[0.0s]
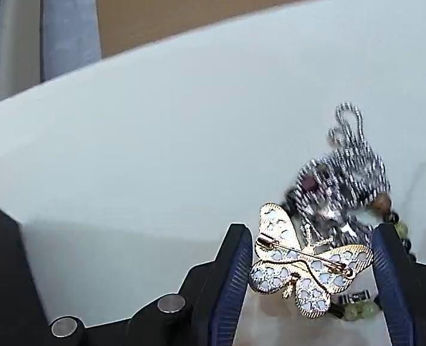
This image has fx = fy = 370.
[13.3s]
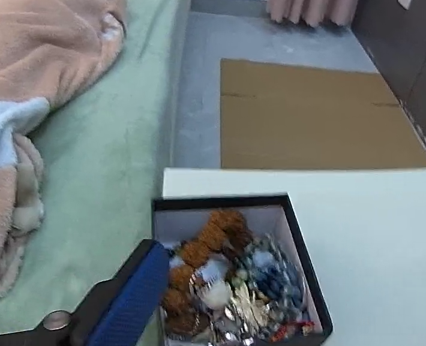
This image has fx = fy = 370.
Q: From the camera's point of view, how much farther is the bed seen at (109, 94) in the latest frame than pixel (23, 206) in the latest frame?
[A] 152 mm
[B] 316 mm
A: [A]
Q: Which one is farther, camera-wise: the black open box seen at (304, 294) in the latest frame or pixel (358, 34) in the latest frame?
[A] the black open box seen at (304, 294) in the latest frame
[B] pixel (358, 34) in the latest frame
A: [B]
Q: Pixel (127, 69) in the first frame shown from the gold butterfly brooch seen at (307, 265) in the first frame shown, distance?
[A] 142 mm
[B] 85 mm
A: [A]
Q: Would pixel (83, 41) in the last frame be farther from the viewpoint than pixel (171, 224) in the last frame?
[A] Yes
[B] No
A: [A]
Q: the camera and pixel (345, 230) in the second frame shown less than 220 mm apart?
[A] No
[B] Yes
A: [A]
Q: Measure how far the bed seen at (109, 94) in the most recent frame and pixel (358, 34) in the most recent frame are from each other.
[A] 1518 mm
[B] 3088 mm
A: [A]
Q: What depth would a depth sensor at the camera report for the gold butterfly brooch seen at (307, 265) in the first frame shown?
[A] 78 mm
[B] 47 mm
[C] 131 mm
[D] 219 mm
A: [C]
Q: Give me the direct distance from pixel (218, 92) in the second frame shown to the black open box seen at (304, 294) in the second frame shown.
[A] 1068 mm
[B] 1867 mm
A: [A]
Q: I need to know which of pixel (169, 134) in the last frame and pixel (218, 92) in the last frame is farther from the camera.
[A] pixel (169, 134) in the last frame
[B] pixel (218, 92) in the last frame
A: [B]
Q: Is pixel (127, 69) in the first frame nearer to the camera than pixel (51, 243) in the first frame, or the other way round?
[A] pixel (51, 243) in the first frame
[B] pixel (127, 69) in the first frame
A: [A]
